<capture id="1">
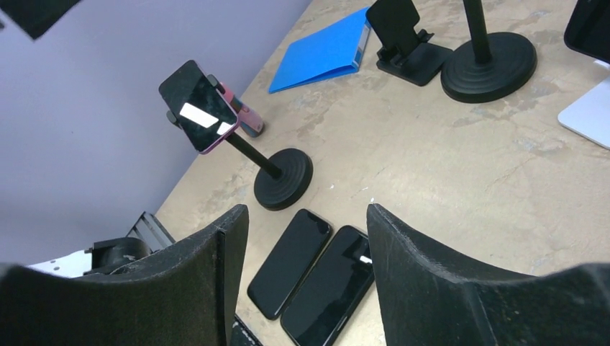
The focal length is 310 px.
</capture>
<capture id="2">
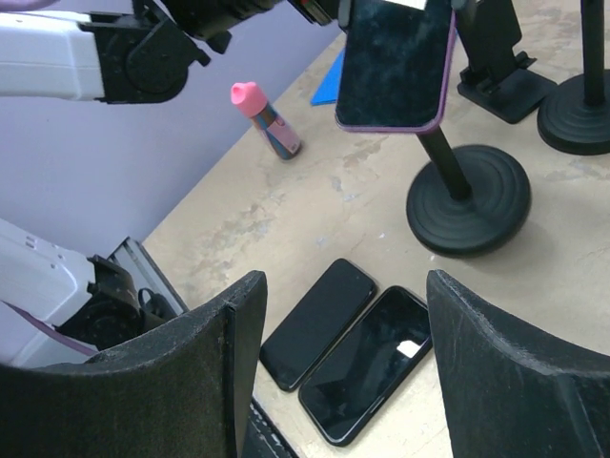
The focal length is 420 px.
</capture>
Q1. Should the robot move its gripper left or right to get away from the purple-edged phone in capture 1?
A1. right

